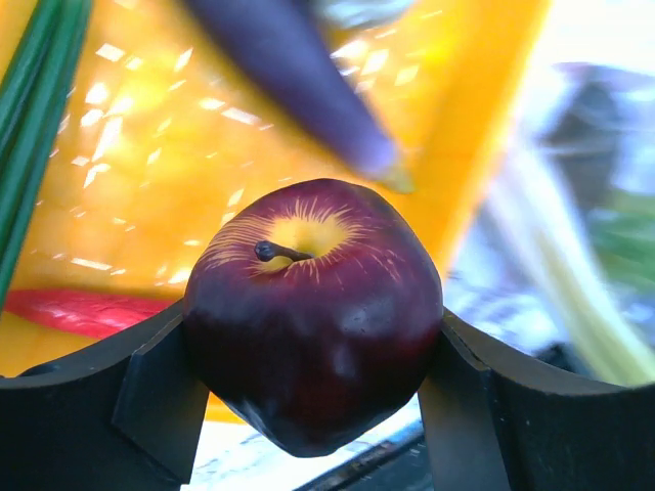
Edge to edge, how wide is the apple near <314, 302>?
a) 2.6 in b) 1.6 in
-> a
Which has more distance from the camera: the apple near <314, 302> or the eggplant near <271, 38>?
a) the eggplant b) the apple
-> a
